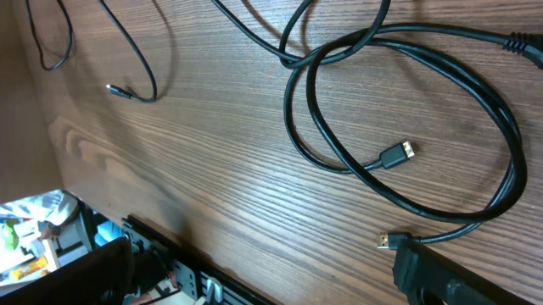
Estimate how far from the lens the plug at (524,43) is. Use m.
Answer: Approx. 0.158 m.
which direction should the robot hand go, and how much, to face the plug at (524,43) straight on
Use m.
Answer: Right 0.147 m, up 0.063 m.
